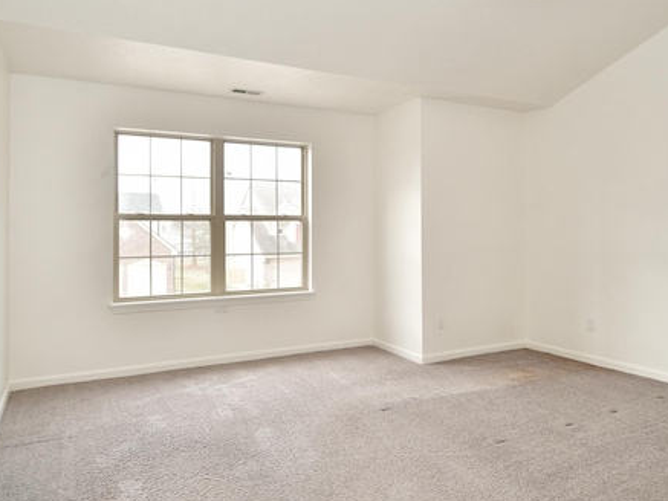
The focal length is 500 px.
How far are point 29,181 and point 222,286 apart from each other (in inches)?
68.2

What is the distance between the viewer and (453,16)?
3.45 metres

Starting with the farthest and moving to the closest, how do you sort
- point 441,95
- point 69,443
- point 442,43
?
point 441,95 > point 442,43 > point 69,443

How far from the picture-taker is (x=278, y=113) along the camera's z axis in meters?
4.80

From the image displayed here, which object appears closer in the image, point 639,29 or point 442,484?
point 442,484

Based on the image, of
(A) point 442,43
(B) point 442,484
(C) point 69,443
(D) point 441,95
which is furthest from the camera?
(D) point 441,95

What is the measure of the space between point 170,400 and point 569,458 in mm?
2647

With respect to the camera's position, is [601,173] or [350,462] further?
[601,173]

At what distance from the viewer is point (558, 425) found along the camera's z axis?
309cm

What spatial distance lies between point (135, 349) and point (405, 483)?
9.15 ft

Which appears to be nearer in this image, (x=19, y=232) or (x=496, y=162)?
(x=19, y=232)

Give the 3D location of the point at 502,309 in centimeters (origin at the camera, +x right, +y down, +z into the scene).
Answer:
(172, 60, 501)

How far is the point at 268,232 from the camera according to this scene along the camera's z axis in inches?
193

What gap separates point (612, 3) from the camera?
11.6 feet

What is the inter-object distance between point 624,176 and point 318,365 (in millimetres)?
3151

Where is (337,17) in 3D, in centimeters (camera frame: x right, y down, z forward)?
(3, -158, 333)

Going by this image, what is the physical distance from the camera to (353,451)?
2.82 metres

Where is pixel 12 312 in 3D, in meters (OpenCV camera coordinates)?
(-2.43, 0.47, 3.92)

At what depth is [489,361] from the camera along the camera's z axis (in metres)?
4.65

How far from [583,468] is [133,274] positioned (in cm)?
364

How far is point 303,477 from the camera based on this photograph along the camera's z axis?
100.0 inches

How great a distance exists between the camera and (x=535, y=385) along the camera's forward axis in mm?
3897

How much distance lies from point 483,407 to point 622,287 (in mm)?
1826
